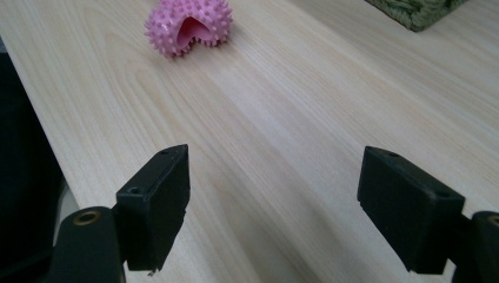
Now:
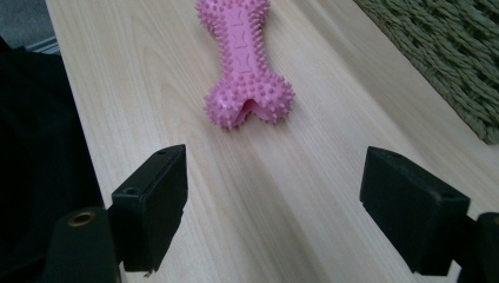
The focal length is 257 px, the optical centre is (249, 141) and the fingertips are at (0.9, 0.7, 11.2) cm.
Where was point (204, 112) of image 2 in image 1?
[147, 42]
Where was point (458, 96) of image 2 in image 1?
out of view
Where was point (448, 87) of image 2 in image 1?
out of view
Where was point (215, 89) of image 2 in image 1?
[153, 13]
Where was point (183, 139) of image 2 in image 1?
[131, 77]
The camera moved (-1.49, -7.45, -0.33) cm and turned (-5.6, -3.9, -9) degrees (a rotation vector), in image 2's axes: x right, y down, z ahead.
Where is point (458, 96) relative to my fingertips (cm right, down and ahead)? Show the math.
In image 1: out of view, so can't triangulate
Depth by eye ≈ 16.8 cm
Right of the camera ≈ 13.9 cm
Down from the camera ≈ -3.0 cm
From the fingertips = (right, down, depth) - fingertips = (13.9, -3.0, 16.8) - (0.9, 0.7, 11.2) = (13.0, -3.7, 5.6) cm
Would closing now pinch that exact spot? no
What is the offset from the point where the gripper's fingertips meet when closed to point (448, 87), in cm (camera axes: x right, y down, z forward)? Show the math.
In image 1: out of view, so can't triangulate
Depth by eye ≈ 17.1 cm
Right of the camera ≈ 13.5 cm
Down from the camera ≈ -3.6 cm
From the fingertips = (right, down, depth) - fingertips = (13.5, -3.6, 17.1) - (0.9, 0.7, 11.2) = (12.6, -4.3, 5.9) cm
Would closing now pinch that exact spot? no
